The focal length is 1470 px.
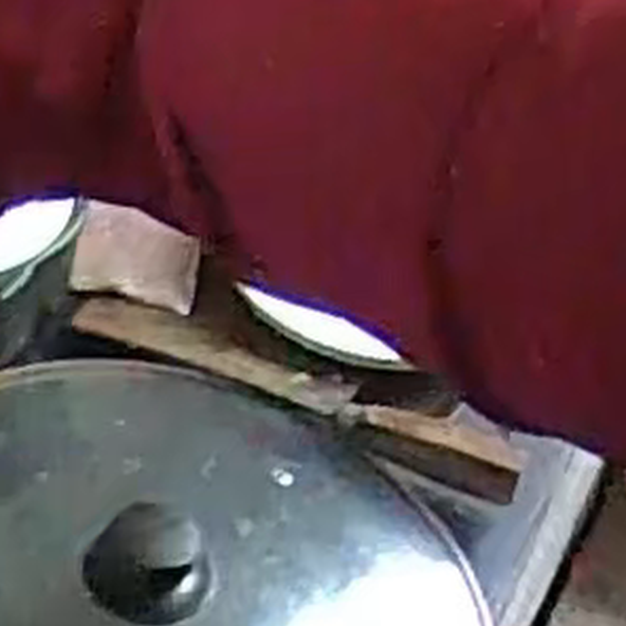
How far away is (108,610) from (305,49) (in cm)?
39.9

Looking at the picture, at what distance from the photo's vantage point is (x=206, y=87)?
32.1 cm

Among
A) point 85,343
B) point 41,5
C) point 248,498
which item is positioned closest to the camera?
point 41,5

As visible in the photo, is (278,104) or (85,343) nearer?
(278,104)

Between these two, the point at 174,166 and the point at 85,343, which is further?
the point at 85,343

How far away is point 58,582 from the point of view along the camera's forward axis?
2.269 ft

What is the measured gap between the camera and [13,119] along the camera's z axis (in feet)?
1.044

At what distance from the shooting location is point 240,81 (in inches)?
12.60

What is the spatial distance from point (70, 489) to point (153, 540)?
88mm

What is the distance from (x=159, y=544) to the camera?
2.175 ft

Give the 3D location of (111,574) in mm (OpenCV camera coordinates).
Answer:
(-91, 117, 656)

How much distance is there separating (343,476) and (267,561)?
8.0cm

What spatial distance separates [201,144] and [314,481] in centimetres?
45.5

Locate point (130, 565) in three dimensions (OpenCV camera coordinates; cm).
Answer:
(-8.2, 11.3, 65.7)

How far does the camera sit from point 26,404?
2.521 ft

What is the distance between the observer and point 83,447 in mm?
753

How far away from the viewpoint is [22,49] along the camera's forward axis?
30.8cm

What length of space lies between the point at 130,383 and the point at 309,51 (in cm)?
49.9

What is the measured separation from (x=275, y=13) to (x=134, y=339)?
530 mm

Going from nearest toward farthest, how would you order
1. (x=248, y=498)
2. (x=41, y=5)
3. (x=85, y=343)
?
1. (x=41, y=5)
2. (x=248, y=498)
3. (x=85, y=343)

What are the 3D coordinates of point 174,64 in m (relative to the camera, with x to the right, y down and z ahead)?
(-0.030, -0.054, 0.318)

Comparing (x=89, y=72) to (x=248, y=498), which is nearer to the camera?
(x=89, y=72)

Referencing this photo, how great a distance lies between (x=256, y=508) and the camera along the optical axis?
2.415 ft
